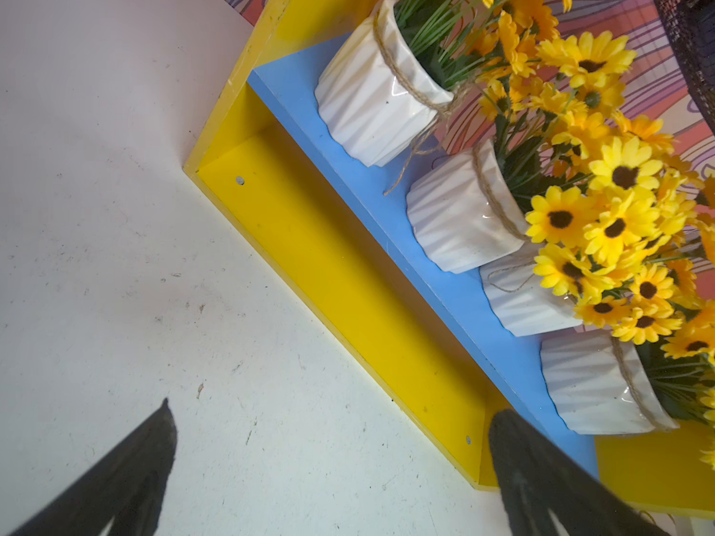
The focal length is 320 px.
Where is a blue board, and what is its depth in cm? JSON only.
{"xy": [282, 80], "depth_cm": 24.1}
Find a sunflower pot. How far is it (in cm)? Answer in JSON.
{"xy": [371, 112], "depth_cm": 22.0}
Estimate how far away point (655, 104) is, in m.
0.532
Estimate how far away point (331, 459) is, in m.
0.307
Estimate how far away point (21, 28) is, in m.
0.276
